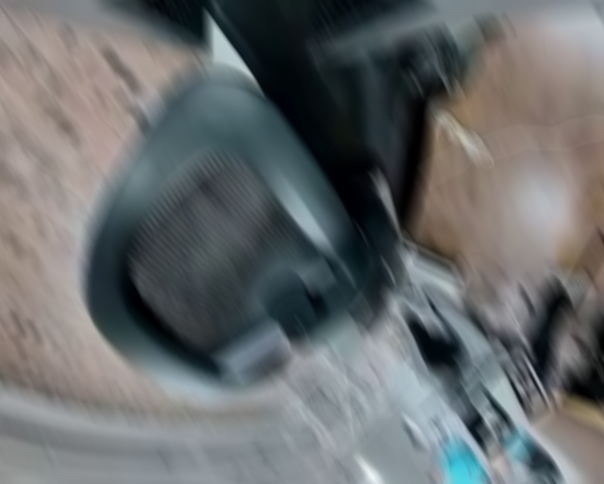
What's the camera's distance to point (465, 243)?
6.6 feet
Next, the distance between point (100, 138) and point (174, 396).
4.9 feet
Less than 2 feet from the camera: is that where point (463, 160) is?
No
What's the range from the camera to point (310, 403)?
8.1 feet
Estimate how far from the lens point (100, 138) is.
1.9 feet
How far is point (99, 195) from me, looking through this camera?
2.2 feet
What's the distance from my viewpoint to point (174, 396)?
4.5 feet
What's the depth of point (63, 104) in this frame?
1.5 feet
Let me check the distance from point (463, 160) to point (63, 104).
6.0 feet
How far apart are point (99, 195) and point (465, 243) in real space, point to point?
7.9 feet
